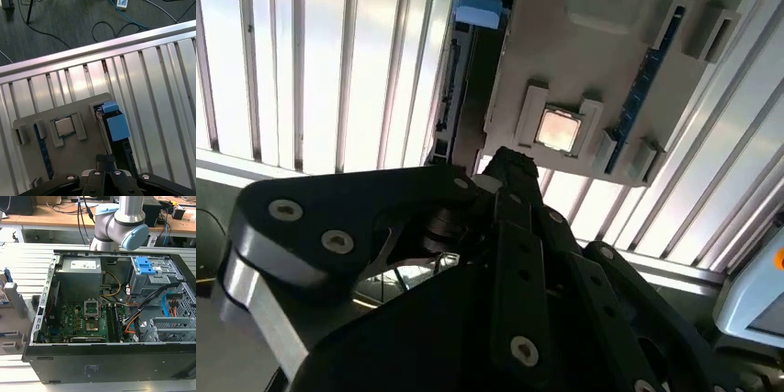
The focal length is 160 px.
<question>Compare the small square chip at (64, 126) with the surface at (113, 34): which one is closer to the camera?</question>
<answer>The small square chip at (64, 126), by the look of it.</answer>
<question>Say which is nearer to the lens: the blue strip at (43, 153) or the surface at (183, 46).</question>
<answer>I'd say the blue strip at (43, 153).</answer>
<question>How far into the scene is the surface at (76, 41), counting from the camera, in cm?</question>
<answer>Somewhere near 118.8 centimetres.</answer>
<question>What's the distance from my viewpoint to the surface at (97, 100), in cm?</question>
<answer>Approximately 32.5 centimetres.</answer>
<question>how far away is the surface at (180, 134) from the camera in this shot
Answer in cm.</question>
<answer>Its depth is about 34.4 centimetres.</answer>
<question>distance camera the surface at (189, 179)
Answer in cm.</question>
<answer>The surface at (189, 179) sits about 34.0 centimetres away.</answer>
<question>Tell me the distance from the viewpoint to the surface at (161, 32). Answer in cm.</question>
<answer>About 34.6 centimetres from the camera.</answer>
